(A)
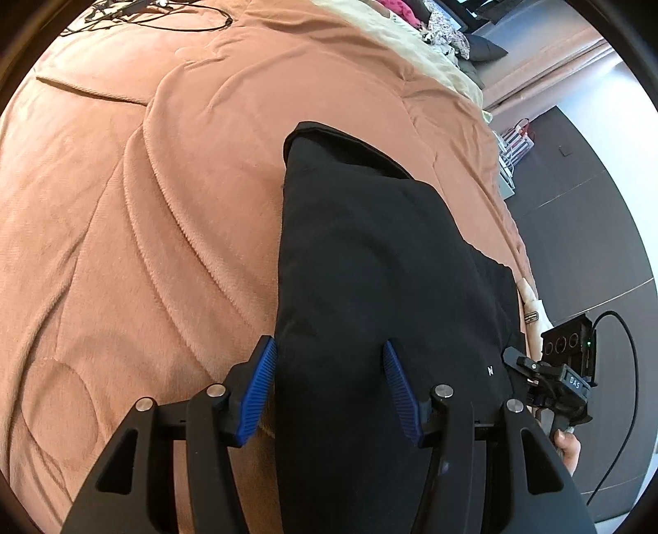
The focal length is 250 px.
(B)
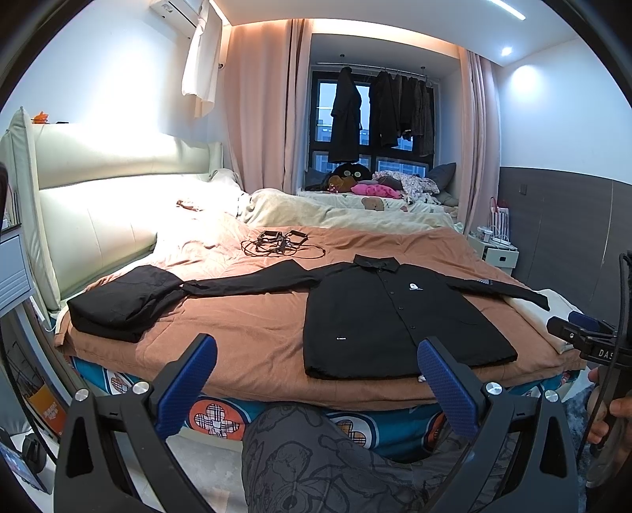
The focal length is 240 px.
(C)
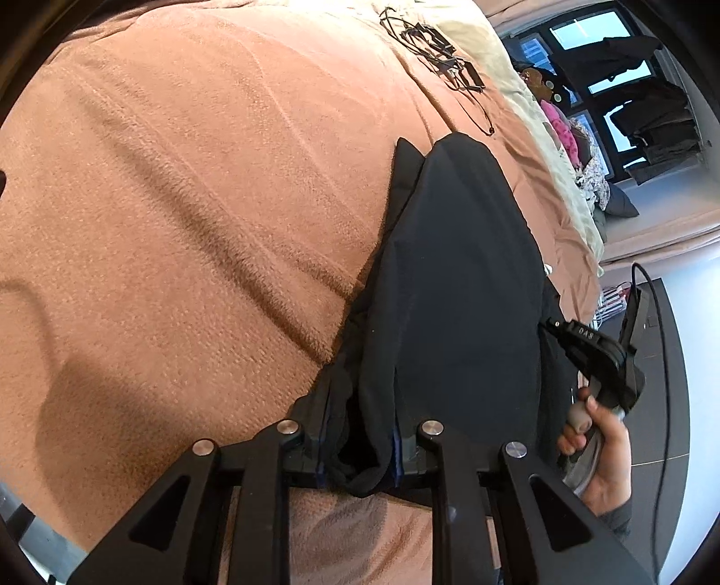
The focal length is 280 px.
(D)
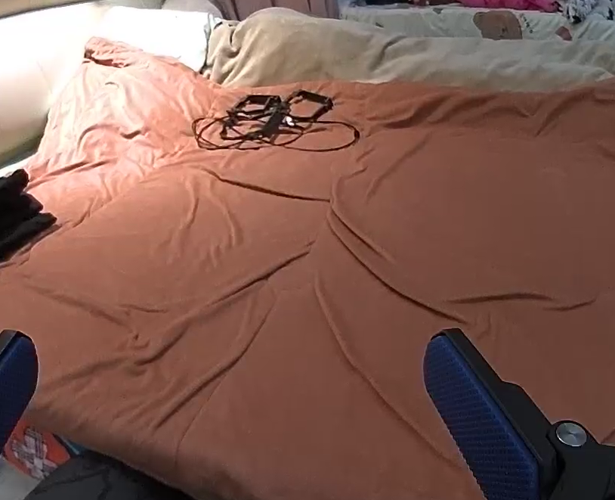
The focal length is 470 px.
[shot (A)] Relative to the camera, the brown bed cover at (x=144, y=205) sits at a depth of twelve centimetres.
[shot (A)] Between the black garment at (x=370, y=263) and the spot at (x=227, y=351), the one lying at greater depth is the black garment at (x=370, y=263).
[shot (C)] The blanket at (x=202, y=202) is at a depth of nine centimetres.
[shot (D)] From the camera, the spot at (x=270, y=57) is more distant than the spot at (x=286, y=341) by eighty-four centimetres.
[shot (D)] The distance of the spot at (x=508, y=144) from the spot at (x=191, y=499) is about eighty centimetres.
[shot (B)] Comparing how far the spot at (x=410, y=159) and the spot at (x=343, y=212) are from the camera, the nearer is the spot at (x=343, y=212).
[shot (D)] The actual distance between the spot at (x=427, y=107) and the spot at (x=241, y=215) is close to fifty-two centimetres.
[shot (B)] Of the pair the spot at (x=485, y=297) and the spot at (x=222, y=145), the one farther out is the spot at (x=222, y=145).
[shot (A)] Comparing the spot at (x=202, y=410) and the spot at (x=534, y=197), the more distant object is the spot at (x=534, y=197).
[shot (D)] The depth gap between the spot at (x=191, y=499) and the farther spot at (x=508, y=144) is forty-four centimetres.
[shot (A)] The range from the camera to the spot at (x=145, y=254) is eleven centimetres.
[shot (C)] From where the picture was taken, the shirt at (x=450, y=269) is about seventeen centimetres away.
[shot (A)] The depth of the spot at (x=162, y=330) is eleven centimetres.
